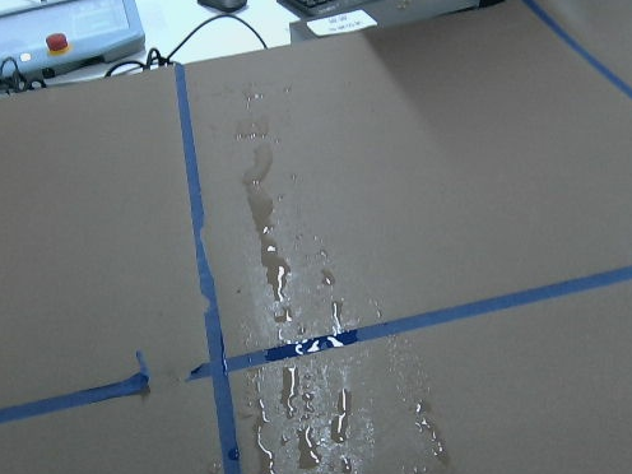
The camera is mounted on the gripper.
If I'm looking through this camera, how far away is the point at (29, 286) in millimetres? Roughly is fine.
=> 417
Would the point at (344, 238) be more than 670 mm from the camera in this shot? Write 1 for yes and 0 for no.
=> 0
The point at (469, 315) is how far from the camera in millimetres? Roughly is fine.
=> 379
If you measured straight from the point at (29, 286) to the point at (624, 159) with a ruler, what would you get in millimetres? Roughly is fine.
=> 467
